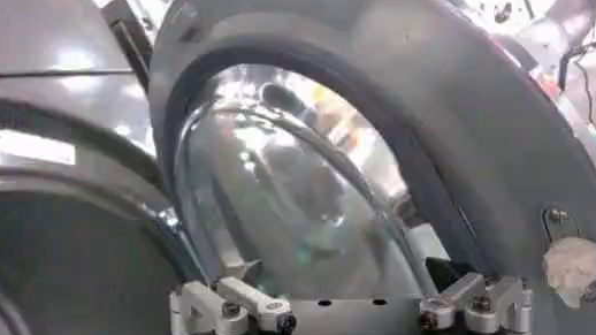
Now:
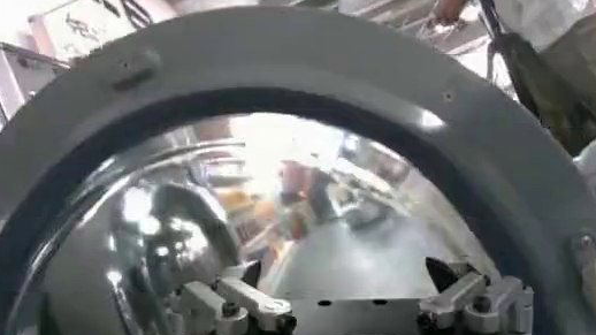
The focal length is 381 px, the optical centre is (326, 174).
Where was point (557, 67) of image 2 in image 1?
out of view
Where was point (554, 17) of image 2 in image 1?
out of view
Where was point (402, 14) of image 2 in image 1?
out of view
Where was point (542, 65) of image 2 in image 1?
out of view
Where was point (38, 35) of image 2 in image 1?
out of view
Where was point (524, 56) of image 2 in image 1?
out of view
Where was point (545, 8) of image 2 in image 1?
out of view
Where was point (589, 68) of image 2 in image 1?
out of view
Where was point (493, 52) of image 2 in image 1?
out of view
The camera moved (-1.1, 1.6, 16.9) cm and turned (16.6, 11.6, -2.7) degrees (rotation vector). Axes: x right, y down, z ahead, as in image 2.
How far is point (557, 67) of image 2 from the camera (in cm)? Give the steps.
In image 1: out of view, so can't triangulate
Depth by eye ≈ 119.8 cm
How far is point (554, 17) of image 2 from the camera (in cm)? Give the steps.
In image 1: out of view, so can't triangulate
Depth by eye ≈ 116.9 cm
